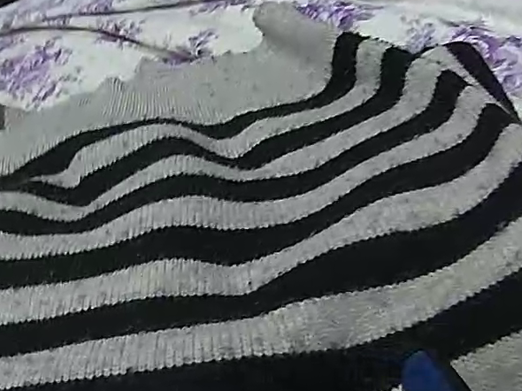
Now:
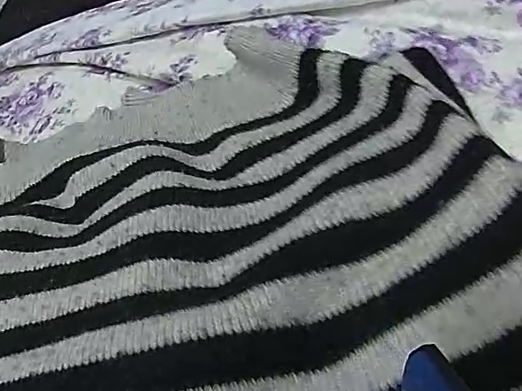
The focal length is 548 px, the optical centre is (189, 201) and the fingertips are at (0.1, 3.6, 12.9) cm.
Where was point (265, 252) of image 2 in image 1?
[299, 260]
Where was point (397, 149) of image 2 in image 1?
[445, 153]
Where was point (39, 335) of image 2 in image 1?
[36, 336]
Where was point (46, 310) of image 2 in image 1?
[44, 306]
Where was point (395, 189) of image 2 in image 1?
[445, 200]
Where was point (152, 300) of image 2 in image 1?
[168, 306]
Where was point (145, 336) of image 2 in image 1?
[160, 351]
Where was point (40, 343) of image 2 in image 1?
[37, 347]
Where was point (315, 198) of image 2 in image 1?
[355, 202]
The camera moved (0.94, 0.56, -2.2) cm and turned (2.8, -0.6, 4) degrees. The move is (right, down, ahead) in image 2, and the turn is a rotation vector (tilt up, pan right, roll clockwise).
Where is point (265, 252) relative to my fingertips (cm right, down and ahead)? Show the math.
Match in image 1: (299, 260)
Lens distortion: small
Corrected for the turn = (299, 260) rotated by (-2.8, 0.6, -4) degrees = (310, 279)
Disparity in x = 310 - 265 = 45 px
Pixels from centre = 310 - 189 = 121 px
Depth = (focal length * move right - pixels from centre * move ahead) / disparity = (548 * 0.94 - 121 * (-2.2)) / 45 = (515.12 - (-266.2)) / 45 = 781.32 / 45 = 17.4 cm
Right of the camera = (x - centre x) * depth / focal length = (265 - 189) * 17.4 / 548 = 2.4 cm
Down from the camera = (y - centre y) * depth / focal length = (252 - 201) * 17.4 / 548 = 1.6 cm
Offset = (right, down, depth) - fingertips = (2.4, 1.6, 17.4) - (0.1, 3.6, 12.9) = (2.3, -2.0, 4.5) cm
Between the fingers? no
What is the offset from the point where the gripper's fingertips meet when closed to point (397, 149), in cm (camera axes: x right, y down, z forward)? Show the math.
Match in image 1: (445, 153)
Lens distortion: too large to triangulate
Estimated depth: about 18.4 cm
Right of the camera: about 7.4 cm
Down from the camera: about -1.9 cm
Offset = (right, down, depth) - fingertips = (7.4, -1.9, 18.4) - (0.1, 3.6, 12.9) = (7.3, -5.5, 5.5) cm
Between the fingers? no
